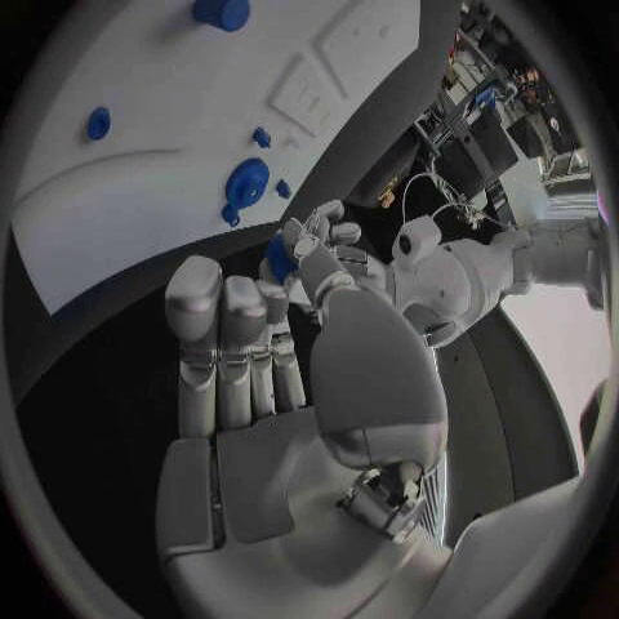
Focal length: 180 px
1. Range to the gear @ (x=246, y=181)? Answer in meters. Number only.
0.175
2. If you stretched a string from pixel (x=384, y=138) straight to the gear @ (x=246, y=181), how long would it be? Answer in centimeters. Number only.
44.9
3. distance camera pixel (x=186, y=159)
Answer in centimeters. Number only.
10.8
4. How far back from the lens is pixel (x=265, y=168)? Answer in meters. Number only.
0.181
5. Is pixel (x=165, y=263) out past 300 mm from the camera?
no
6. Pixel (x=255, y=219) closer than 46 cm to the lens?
yes
